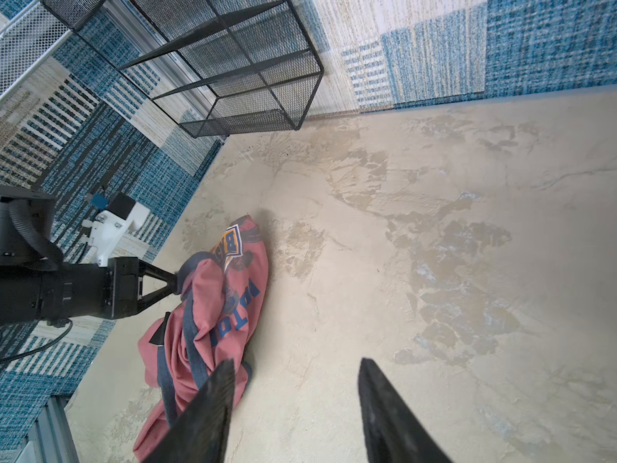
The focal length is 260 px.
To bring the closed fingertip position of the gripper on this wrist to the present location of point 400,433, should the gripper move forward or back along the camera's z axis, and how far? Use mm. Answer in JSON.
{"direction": "back", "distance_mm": 31}

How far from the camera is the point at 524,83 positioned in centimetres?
36.0

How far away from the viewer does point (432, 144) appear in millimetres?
378

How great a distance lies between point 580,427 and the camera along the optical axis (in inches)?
8.02

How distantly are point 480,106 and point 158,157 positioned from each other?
68.2cm

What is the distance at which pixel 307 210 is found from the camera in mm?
437

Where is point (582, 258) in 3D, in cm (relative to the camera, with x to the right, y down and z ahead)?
(24.6, 2.2, 24.7)

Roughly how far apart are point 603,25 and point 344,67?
0.996 feet

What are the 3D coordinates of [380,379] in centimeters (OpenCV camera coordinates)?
(2.2, 4.3, 8.2)

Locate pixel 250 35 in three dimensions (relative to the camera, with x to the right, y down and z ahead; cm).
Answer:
(-10.7, -33.3, 46.4)

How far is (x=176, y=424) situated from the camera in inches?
2.50

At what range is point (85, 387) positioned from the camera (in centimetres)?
50.8

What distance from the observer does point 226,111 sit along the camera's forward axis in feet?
1.982

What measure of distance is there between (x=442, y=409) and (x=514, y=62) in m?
0.395

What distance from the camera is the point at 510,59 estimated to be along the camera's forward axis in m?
0.343

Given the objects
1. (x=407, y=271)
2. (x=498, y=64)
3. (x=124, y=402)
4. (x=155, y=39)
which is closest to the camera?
(x=407, y=271)

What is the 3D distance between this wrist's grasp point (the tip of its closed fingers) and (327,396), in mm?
234

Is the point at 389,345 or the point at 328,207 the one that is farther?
the point at 328,207

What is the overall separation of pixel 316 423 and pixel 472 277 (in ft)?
0.725

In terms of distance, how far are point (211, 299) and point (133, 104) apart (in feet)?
1.726

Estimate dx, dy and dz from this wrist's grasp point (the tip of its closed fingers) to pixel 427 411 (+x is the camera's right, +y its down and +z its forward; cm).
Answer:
(11.5, 10.6, 15.3)

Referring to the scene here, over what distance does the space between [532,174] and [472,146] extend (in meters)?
0.075

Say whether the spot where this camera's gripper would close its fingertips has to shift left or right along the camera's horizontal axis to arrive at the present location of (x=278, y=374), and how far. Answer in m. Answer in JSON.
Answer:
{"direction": "left", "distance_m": 0.032}

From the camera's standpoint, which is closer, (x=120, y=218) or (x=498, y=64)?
(x=120, y=218)

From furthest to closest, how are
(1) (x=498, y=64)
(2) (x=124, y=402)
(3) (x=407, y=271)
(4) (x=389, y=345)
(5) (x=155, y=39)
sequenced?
1. (5) (x=155, y=39)
2. (2) (x=124, y=402)
3. (1) (x=498, y=64)
4. (3) (x=407, y=271)
5. (4) (x=389, y=345)

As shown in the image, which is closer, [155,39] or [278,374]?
[278,374]

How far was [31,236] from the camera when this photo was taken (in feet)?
0.728
